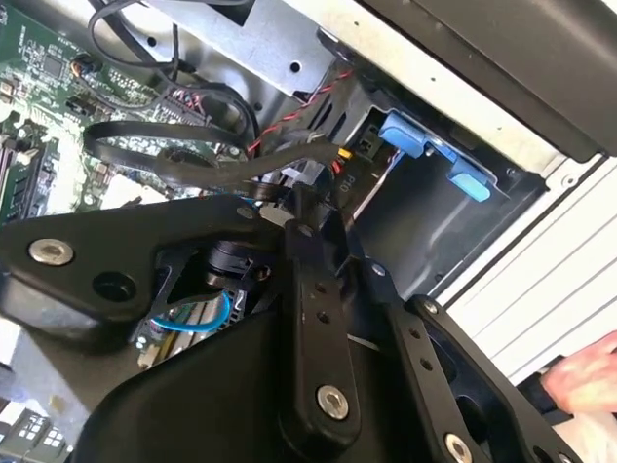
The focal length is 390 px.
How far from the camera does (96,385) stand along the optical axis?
0.064 meters

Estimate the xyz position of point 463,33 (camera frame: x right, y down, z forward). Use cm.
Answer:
(4.4, -5.6, 10.9)

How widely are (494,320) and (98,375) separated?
1.294 feet

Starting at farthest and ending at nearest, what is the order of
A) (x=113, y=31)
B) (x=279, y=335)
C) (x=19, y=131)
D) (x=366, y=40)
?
(x=19, y=131), (x=113, y=31), (x=366, y=40), (x=279, y=335)

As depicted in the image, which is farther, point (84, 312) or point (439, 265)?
point (439, 265)

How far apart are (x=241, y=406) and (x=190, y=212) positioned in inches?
2.05

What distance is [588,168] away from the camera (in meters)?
0.129

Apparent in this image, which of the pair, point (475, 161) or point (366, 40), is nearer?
point (366, 40)

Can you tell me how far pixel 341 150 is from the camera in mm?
144

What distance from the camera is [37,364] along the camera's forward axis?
6.5 cm

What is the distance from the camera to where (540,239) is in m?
0.335

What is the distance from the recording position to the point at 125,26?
25.5 centimetres

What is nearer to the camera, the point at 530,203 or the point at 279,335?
the point at 279,335

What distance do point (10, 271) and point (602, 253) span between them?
0.417 metres

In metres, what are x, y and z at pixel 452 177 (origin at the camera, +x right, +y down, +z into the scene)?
(0.053, -0.020, 0.141)

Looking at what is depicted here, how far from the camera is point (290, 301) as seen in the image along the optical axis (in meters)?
0.088

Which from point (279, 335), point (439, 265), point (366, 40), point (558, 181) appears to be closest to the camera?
point (279, 335)

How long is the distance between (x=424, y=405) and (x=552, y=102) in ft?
0.328

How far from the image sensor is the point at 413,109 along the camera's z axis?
0.137m

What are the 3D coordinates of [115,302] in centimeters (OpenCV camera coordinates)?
(-3.3, 1.2, 6.6)

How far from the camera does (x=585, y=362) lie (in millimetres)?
550

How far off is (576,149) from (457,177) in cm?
3.7
